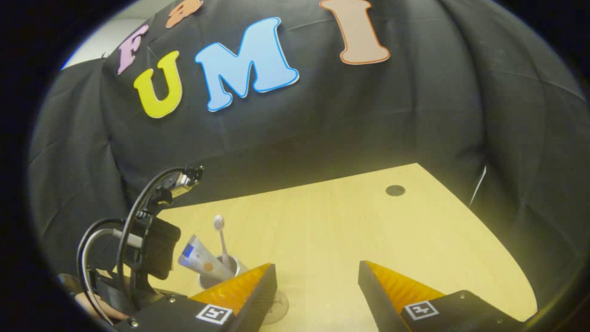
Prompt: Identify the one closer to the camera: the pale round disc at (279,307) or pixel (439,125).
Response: pale round disc at (279,307)

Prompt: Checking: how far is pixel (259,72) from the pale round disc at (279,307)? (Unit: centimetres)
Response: 66.9

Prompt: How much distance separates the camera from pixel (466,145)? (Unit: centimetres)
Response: 47.4

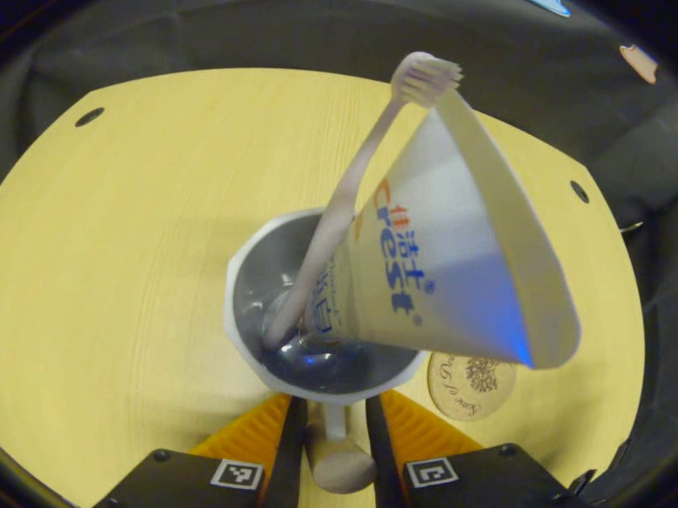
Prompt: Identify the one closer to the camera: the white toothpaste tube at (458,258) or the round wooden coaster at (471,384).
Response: white toothpaste tube

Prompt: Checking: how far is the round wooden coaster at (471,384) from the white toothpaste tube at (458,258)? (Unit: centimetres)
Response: 23.0

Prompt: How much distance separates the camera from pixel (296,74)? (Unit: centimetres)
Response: 39.4

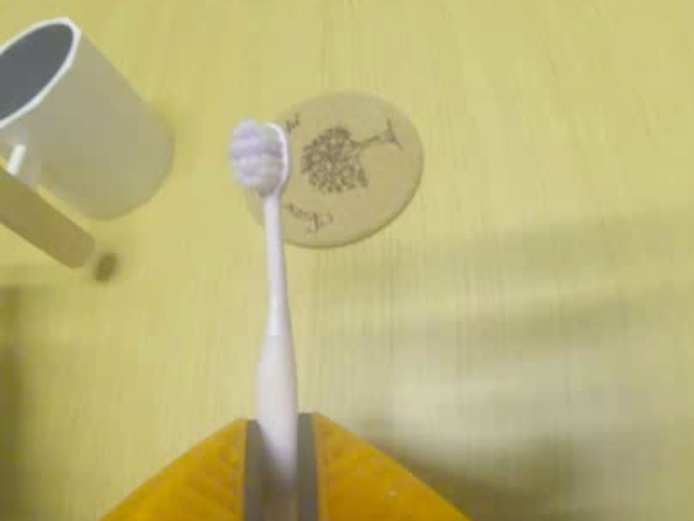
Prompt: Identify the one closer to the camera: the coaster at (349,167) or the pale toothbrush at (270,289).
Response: pale toothbrush

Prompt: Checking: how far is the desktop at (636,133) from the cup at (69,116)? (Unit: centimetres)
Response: 26.8

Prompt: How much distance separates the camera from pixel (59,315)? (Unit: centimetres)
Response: 27.0

